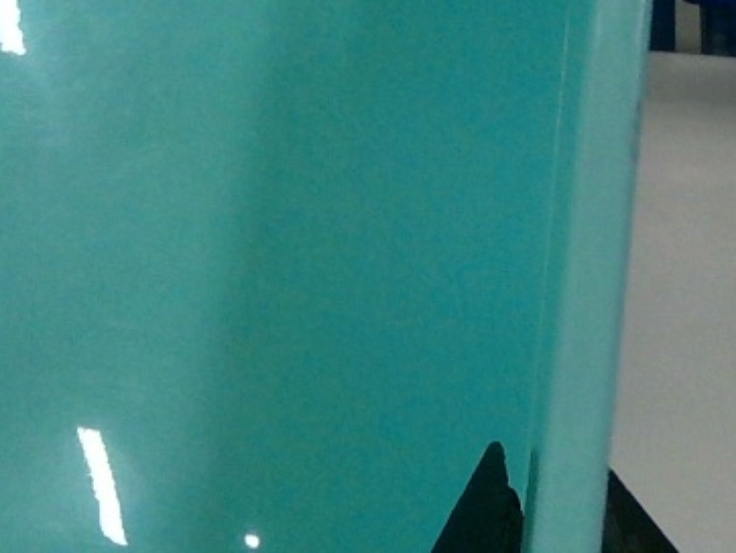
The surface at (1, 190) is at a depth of 18.6 cm.
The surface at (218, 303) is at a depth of 17.1 cm.
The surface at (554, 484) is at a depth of 7.0 cm.
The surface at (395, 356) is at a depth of 16.1 cm.
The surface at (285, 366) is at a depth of 16.6 cm.
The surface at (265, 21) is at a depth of 17.5 cm.
